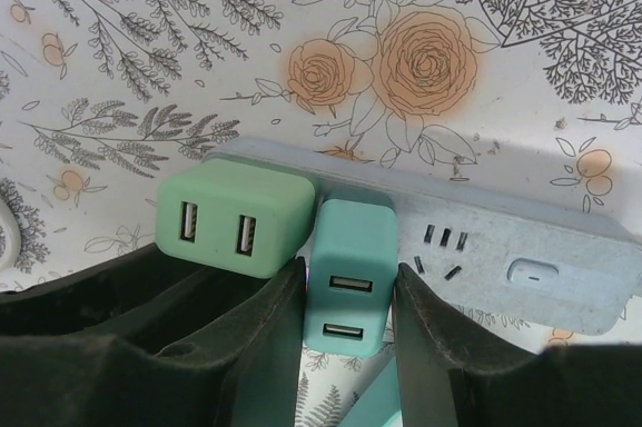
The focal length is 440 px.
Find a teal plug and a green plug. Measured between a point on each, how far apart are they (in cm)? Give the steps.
Teal plug: pixel (349, 245), depth ≈ 12.8 cm
Green plug: pixel (231, 222), depth ≈ 12.7 cm
Offset across the image ≈ 3.5 cm
Depth offset = 12.8 − 12.7 = 0.1 cm
Distance = √(offset across the image² + depth offset²) = √(3.5² + 0.1²) = 3.5 cm
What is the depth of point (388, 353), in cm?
23.1
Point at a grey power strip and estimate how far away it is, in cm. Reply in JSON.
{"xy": [530, 256], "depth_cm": 16.3}
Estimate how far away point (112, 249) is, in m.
0.233
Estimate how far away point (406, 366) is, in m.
0.108
